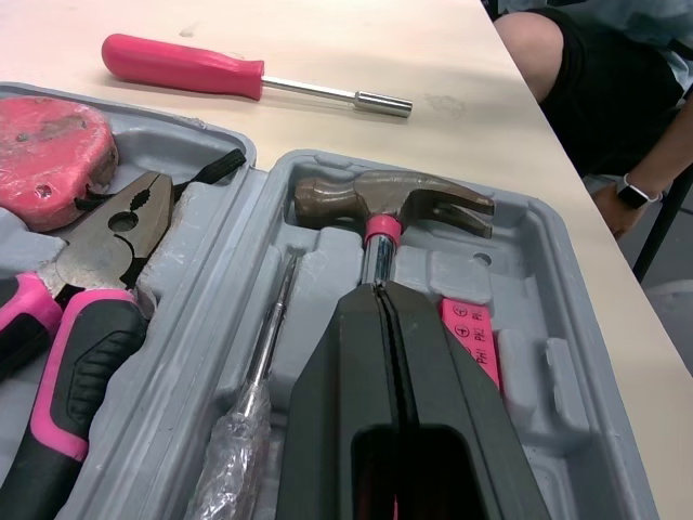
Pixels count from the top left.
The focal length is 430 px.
Q1. Which object lies further away from the lens, the hammer seen at (390,204) or the wristwatch seen at (633,193)?
A1. It's the wristwatch.

Q2. Which object lies further away from the lens, the spot at (183,206) or the spot at (120,389)?
A2. It's the spot at (183,206).

Q3. Which object lies further away from the lens, the spot at (191,391) or the spot at (316,213)?
A3. It's the spot at (316,213).

Q4. Which object lies further away from the lens, the spot at (466,85) or the spot at (165,437)?
A4. It's the spot at (466,85).

